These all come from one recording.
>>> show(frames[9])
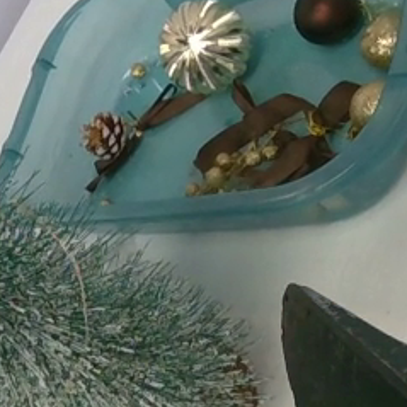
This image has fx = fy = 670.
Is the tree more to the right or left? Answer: Left.
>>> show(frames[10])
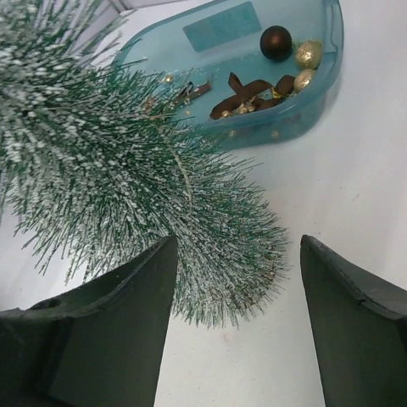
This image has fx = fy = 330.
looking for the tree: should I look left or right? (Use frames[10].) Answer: Left.
